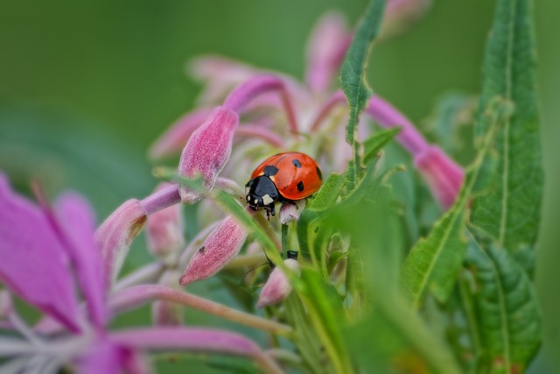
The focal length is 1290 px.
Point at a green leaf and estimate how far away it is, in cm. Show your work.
Pixel: (448, 233)
Edges: (415, 306), (506, 103)
Apparent span = √((506 - 415)² + (306 - 103)²) = 222 px
Actual span ≈ 1.8 cm
Depth = focal length × actual span / apparent span = 1290 × 1.8 / 222 = 10.5 cm
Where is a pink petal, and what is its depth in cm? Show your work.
Pixel: (84, 250)
Edges: (68, 193), (101, 326)
Apparent span = √((101 - 68)² + (326 - 193)²) = 137 px
Actual span ≈ 1.0 cm
Depth = focal length × actual span / apparent span = 1290 × 1.0 / 137 = 9.4 cm
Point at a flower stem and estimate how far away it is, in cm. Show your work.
Pixel: (188, 300)
Edges: (113, 293), (290, 327)
Apparent span = √((290 - 113)² + (327 - 293)²) = 180 px
Actual span ≈ 1.5 cm
Depth = focal length × actual span / apparent span = 1290 × 1.5 / 180 = 10.8 cm
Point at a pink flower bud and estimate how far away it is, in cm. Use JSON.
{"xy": [207, 151], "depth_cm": 11.3}
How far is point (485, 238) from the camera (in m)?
0.121
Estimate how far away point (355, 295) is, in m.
0.109
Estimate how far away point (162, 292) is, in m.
0.105
